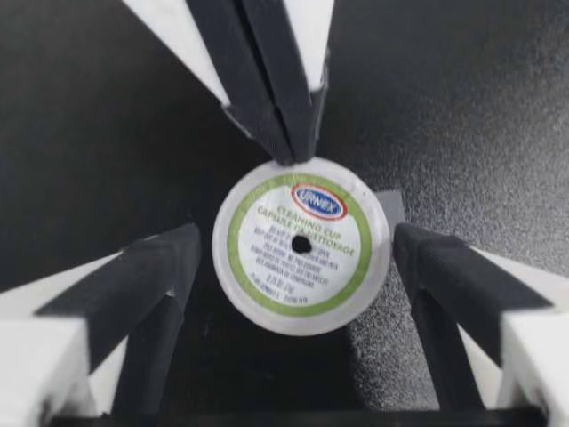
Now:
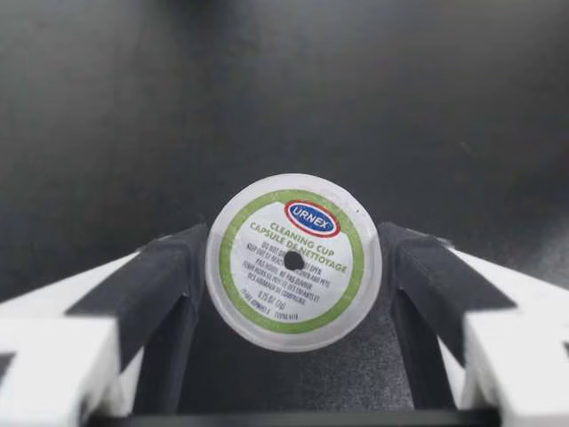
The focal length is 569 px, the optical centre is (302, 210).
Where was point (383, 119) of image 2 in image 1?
[438, 25]
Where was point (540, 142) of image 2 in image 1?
out of view
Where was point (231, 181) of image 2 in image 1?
[190, 149]
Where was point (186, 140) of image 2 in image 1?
[112, 77]
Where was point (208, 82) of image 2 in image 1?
out of view
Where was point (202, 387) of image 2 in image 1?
out of view
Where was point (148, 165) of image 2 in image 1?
[52, 126]
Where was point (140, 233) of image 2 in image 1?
[50, 248]
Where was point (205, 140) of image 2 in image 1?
[144, 77]
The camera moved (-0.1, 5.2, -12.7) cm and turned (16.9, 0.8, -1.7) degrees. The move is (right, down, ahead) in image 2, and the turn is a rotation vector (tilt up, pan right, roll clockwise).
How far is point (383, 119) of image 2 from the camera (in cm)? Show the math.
Match in image 1: (438, 25)
Lens distortion: small
With the camera's turn undone = (438, 25) rotated by (-16.9, -0.8, 1.7) degrees = (426, 203)
Shift in y = 203 - 119 = 84 px
Pixels from centre = 203 - 210 = -7 px
Depth = (focal length * move down - pixels from centre * move ahead) / shift = (569 * 5.2 - (-7) * (-12.7)) / 84 = (2958.8 - 88.9) / 84 = 2869.9 / 84 = 34.2 cm
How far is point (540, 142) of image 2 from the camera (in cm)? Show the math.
Match in image 1: out of view, so can't triangulate
Depth by eye: about 34.1 cm
